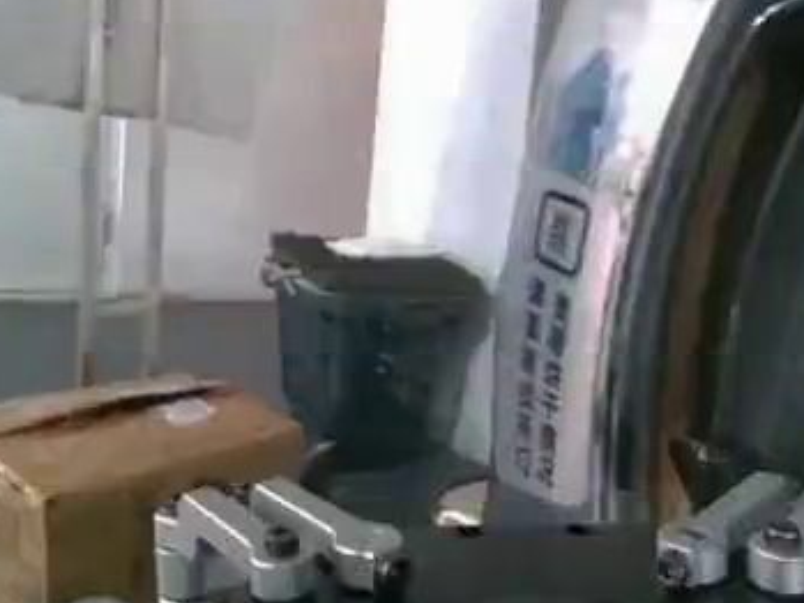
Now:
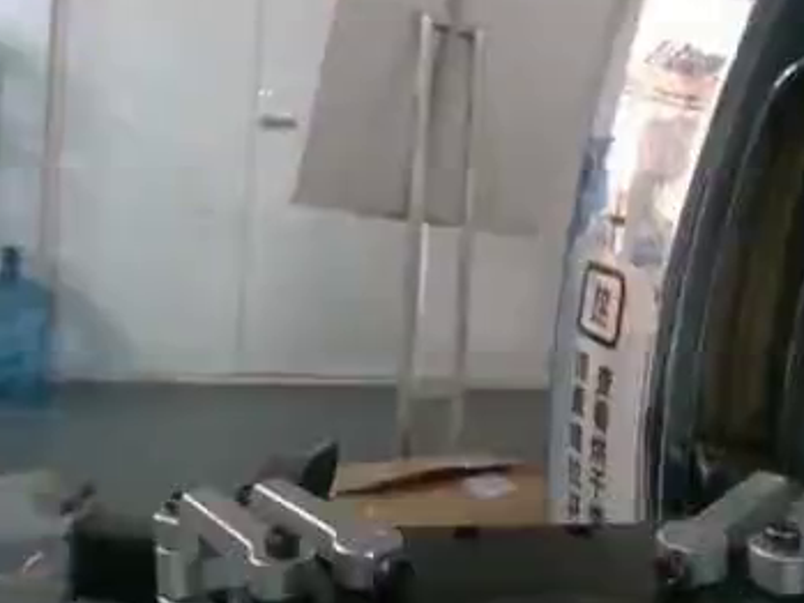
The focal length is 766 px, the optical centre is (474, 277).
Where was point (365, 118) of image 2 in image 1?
out of view
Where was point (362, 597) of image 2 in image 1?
on the gripper
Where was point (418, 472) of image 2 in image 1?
[104, 403]
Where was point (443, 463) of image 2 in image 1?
[135, 390]
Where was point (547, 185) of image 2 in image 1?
[255, 79]
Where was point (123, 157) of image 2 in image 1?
out of view
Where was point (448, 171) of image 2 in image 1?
[134, 54]
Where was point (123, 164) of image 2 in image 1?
out of view
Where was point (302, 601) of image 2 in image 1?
on the gripper
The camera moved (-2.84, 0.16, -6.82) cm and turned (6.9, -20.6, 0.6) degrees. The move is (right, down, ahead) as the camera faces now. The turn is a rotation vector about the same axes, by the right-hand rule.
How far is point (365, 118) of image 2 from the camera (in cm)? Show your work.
Same point in image 1: out of view, so can't triangulate
Depth by eye ≈ 133.1 cm
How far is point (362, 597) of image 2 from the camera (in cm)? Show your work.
Same point in image 1: it moves with the camera, so can't triangulate
Depth by eye ≈ 12.4 cm
